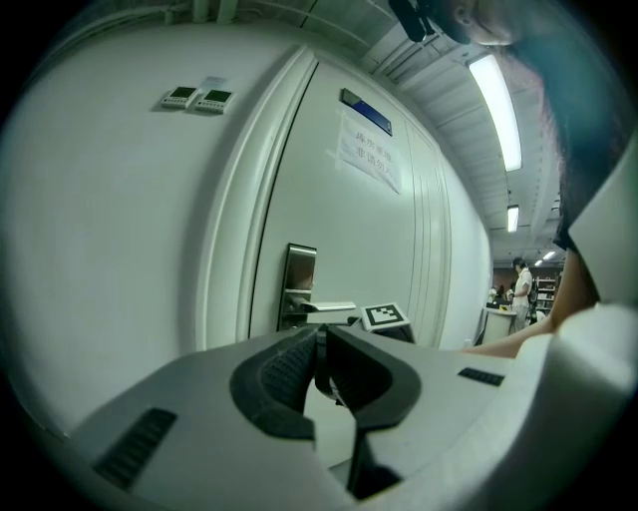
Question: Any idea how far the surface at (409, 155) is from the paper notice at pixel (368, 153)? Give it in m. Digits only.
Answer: 0.334

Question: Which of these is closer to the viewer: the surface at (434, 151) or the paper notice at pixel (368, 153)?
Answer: paper notice at pixel (368, 153)

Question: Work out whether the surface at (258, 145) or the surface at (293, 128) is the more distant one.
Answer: surface at (293, 128)

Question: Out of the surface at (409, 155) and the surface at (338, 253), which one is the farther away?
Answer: surface at (409, 155)

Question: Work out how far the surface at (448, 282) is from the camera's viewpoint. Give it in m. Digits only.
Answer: 0.699

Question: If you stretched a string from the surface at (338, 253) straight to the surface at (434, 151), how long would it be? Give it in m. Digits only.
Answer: 1.121

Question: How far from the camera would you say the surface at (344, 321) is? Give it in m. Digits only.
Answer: 0.388

